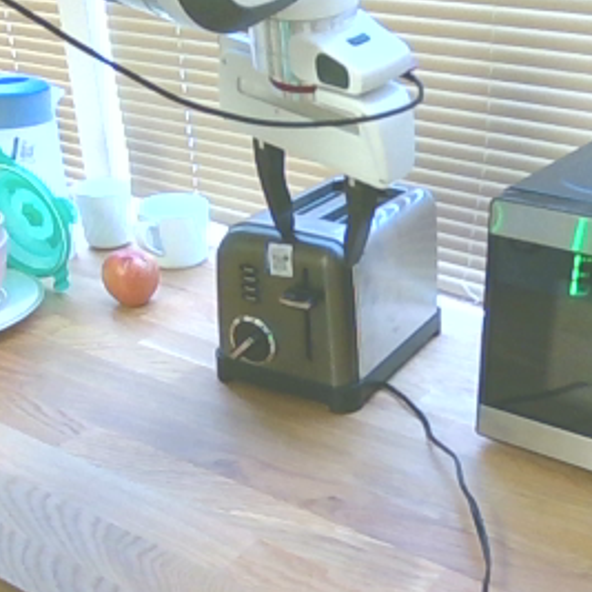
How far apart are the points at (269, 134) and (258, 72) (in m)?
0.05
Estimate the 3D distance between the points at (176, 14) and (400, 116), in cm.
17.7
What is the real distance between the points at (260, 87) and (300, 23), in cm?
10.5
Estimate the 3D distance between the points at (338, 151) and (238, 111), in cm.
11.7
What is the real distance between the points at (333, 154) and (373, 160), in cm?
4.4
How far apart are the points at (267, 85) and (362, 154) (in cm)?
10.9
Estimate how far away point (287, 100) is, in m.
0.73
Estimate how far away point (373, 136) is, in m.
0.68
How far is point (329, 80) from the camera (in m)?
0.66
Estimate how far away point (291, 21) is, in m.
0.64
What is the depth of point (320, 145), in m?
0.72
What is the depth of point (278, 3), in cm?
58.7
